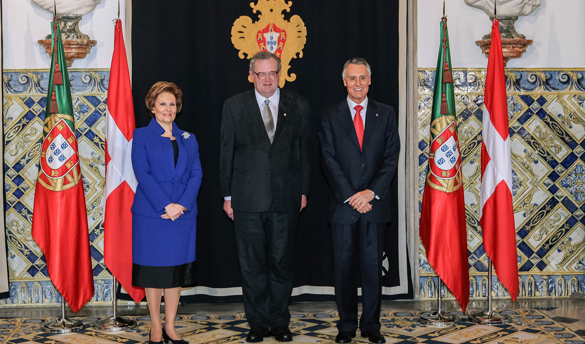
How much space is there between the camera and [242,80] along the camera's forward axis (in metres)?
4.33

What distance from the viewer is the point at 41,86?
4.29 meters

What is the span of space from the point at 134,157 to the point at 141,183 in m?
0.18

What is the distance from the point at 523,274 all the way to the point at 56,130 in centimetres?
391

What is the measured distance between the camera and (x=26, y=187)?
4.29m

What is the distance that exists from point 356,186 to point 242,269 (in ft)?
2.99

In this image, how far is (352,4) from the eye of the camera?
14.2 feet

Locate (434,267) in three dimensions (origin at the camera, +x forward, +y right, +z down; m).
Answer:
(3.93, 1.05, 0.70)

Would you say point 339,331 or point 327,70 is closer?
point 339,331

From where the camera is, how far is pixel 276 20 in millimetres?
4316

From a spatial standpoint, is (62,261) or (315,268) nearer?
(62,261)

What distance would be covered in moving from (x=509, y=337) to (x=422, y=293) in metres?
1.09

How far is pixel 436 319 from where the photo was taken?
390cm

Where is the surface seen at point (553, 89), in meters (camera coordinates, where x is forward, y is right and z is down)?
(4.54, 2.22, -0.70)

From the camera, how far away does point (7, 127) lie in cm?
426

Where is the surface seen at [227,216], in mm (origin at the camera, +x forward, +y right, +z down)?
(4350, -528, 365)

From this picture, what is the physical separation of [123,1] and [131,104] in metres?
1.00

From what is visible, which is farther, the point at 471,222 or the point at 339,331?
the point at 471,222

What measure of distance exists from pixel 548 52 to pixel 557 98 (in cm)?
40

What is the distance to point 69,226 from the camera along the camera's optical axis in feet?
12.4

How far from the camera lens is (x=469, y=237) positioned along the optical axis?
4.56 m
